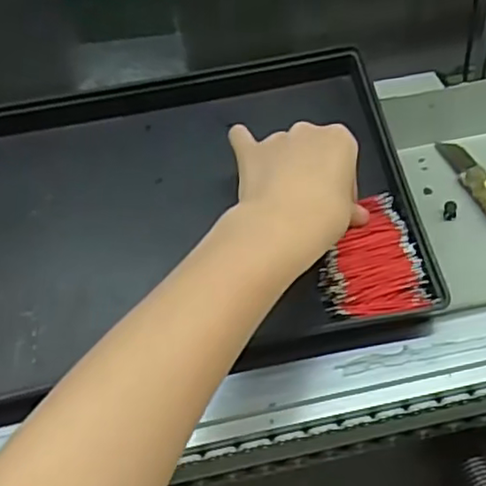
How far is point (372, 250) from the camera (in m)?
0.383
